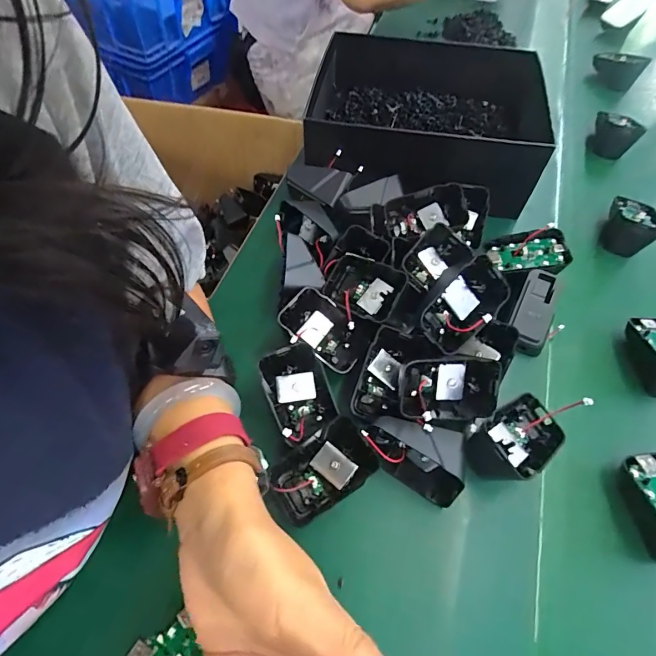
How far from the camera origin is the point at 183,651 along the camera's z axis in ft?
0.768

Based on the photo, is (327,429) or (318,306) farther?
(318,306)

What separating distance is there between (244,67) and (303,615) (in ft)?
3.158

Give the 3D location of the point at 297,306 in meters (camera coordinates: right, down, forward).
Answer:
(-0.024, -0.017, 0.331)

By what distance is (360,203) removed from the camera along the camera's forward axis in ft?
1.287

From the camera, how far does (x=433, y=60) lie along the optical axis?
1.574 feet

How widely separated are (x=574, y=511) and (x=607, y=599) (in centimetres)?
5.5

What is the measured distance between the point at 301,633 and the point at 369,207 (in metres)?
0.329

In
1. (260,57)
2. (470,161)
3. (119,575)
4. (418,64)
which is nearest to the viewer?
(119,575)

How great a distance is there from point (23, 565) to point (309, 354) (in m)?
0.194

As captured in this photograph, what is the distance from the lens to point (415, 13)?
2.232 ft

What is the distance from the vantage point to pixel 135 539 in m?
0.258

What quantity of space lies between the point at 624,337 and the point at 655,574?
0.633ft

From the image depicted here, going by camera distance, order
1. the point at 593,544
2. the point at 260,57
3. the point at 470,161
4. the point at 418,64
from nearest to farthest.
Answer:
the point at 593,544
the point at 470,161
the point at 418,64
the point at 260,57

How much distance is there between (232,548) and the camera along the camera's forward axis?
0.183 metres

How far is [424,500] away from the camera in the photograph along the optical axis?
0.285 metres

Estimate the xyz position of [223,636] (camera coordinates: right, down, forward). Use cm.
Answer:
(-5.0, 14.8, 19.8)

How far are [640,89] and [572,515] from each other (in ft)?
2.031

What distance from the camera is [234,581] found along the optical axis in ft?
0.590

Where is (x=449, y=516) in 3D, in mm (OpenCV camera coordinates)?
(82, 128, 280)

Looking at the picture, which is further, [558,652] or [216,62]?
[216,62]

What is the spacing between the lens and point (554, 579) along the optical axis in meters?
0.292
